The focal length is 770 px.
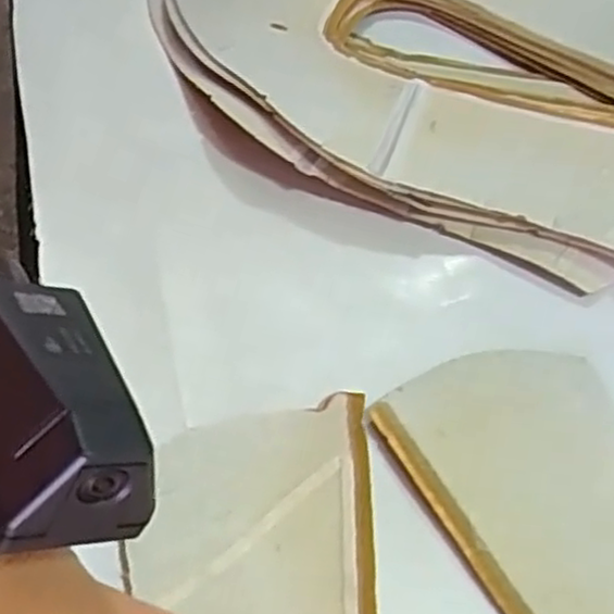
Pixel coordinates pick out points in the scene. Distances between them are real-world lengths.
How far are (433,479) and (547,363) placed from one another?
0.07 meters

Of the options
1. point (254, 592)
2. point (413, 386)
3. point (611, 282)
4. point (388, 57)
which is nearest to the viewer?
point (254, 592)

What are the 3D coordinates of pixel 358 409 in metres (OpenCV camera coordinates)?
(0.018, 0.035, 0.268)

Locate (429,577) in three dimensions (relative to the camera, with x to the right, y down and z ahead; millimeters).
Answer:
(37, 82, 240)

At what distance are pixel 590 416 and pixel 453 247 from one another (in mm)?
86

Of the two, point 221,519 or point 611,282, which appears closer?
point 221,519

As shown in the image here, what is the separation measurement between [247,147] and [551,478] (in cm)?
18.1

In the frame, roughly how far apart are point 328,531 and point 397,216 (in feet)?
0.44

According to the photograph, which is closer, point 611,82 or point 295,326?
point 295,326

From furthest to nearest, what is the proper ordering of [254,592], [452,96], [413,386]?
[452,96] → [413,386] → [254,592]

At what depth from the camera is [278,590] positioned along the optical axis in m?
0.24

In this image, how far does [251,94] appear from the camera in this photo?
334 mm

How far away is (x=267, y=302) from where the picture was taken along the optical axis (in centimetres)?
29.9

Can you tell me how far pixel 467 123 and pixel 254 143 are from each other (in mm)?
95

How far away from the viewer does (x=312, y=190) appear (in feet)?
1.07

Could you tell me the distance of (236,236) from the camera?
32.6 centimetres

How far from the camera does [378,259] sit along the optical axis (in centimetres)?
31.0

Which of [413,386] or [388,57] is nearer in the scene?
[413,386]

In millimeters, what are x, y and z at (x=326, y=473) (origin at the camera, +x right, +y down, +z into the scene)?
(6, 54, 255)

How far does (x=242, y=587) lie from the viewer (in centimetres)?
23.8

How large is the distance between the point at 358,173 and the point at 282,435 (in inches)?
4.31

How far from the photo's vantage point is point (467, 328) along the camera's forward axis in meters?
0.29

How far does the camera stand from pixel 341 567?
0.24m
